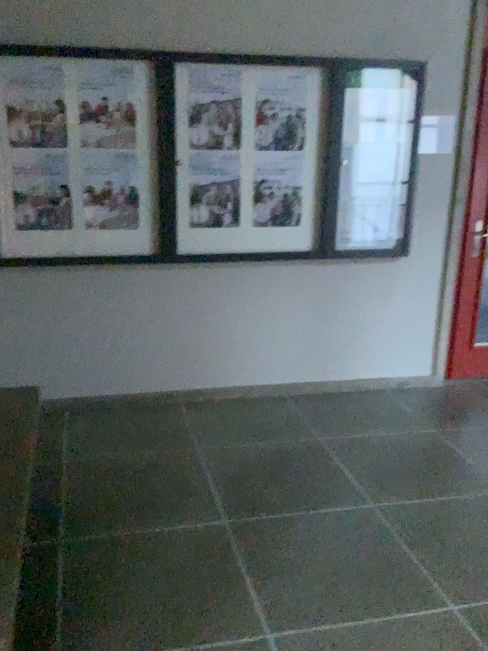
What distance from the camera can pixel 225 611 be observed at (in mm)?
2342

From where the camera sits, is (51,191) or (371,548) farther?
(51,191)

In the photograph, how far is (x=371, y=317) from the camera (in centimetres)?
436

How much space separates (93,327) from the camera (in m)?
3.95

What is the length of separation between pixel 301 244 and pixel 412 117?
997mm

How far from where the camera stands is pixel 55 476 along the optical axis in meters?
3.19

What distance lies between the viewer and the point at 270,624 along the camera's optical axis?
2.28 m

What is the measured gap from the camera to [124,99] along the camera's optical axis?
3630 millimetres

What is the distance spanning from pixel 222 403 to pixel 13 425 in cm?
166

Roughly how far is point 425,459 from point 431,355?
3.87ft

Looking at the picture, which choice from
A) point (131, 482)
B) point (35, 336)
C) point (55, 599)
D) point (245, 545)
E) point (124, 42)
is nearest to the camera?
point (55, 599)

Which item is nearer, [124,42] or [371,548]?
[371,548]

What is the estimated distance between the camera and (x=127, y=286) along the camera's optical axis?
3933 millimetres

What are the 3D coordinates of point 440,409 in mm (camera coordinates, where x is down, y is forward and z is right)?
(513, 4142, 1203)

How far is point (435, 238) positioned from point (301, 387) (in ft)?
4.15

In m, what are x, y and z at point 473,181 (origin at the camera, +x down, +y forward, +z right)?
(-0.90, 4.26, 1.43)

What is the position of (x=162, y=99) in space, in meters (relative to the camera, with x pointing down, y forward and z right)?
(-1.23, 3.69, -0.44)

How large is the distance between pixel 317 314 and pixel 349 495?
1.42m

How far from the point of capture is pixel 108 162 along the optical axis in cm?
371

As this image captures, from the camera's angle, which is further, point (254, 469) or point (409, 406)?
point (409, 406)

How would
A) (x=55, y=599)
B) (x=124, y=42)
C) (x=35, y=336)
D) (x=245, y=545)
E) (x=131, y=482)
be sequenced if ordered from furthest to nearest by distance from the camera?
(x=35, y=336) > (x=124, y=42) > (x=131, y=482) > (x=245, y=545) > (x=55, y=599)

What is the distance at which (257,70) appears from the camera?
3761 millimetres

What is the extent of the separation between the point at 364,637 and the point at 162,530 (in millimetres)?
955
